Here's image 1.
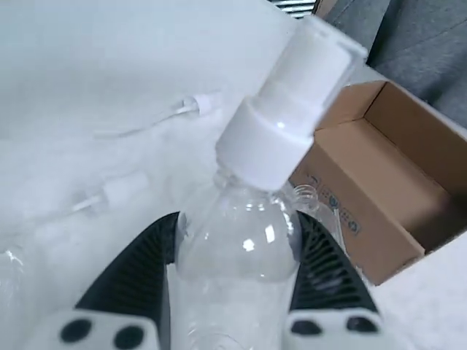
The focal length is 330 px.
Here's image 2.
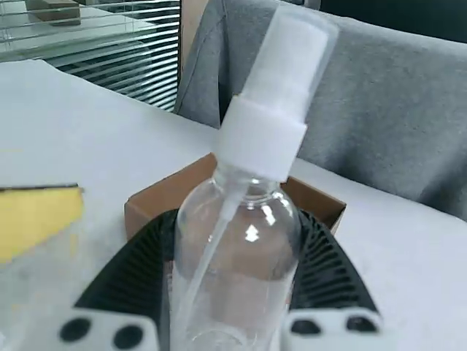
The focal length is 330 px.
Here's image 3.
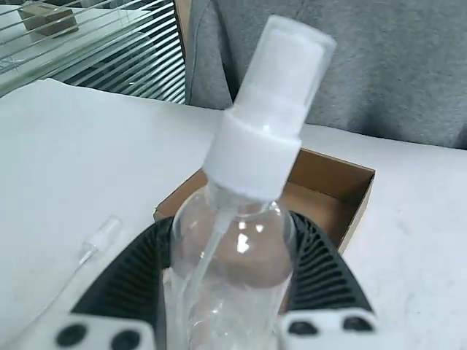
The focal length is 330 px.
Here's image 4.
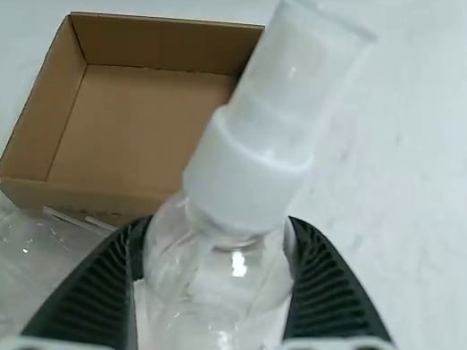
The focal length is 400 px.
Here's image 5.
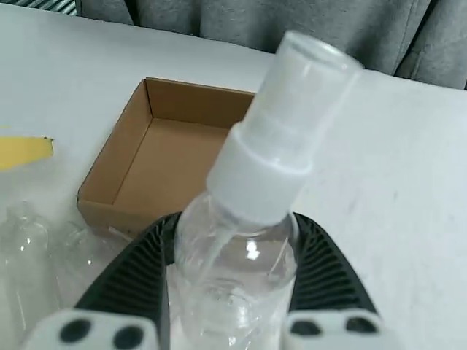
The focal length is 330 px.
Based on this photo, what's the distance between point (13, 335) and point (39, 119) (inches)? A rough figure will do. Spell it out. nine inches
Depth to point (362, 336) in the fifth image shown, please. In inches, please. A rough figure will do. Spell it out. three inches
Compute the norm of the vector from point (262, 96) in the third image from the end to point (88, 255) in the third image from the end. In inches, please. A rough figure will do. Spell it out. twelve inches
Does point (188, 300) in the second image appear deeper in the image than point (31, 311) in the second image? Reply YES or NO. NO
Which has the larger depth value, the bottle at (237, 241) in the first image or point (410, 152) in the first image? point (410, 152) in the first image
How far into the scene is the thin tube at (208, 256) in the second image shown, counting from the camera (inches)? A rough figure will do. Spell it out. four inches
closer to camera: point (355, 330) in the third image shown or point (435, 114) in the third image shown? point (355, 330) in the third image shown
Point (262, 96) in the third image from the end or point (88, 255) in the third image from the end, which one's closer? point (262, 96) in the third image from the end
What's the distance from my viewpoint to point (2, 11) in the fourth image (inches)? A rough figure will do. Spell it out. sixteen inches
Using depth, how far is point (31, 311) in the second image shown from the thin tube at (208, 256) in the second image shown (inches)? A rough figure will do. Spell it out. nine inches
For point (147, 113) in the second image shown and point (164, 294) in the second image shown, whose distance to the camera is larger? point (147, 113) in the second image shown
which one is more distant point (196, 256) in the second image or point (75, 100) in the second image point (75, 100) in the second image
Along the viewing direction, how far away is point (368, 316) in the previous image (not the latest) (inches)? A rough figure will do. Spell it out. three inches
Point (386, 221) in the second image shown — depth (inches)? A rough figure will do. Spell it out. seventeen inches
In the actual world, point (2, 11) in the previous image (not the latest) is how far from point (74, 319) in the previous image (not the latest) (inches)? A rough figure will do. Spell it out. seventeen inches
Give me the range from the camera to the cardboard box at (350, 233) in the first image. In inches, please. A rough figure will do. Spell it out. ten inches
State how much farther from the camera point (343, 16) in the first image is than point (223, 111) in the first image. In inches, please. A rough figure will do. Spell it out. seven inches
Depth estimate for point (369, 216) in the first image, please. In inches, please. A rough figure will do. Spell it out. nine inches
